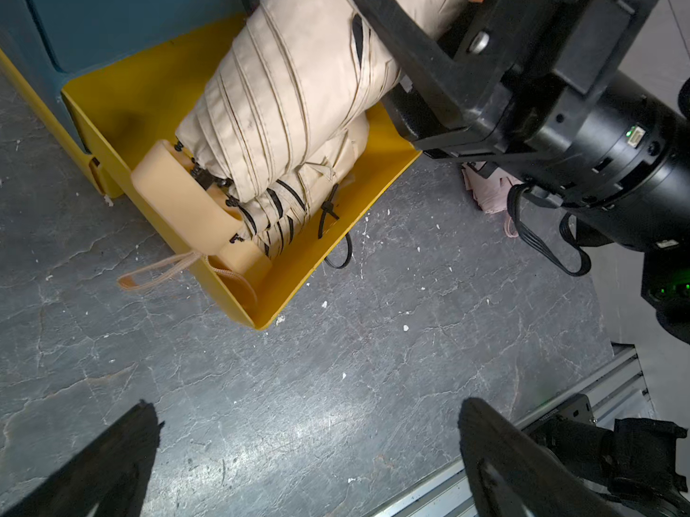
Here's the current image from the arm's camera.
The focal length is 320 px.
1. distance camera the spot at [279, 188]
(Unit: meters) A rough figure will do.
Approximately 0.20 meters.
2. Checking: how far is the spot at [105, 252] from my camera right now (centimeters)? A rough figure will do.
The camera is 24 centimeters from the spot at [105, 252].
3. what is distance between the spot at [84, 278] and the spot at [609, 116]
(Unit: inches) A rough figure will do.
Approximately 13 inches.
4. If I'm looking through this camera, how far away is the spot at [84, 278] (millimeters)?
It's about 229 millimeters away.
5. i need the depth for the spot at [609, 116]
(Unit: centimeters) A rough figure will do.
The spot at [609, 116] sits about 14 centimeters away.
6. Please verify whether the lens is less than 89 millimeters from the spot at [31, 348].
no
